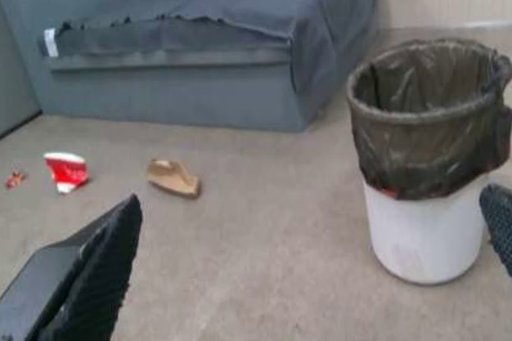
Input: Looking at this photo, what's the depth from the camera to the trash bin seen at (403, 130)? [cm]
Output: 59.1 centimetres
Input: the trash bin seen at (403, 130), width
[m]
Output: 0.223 metres
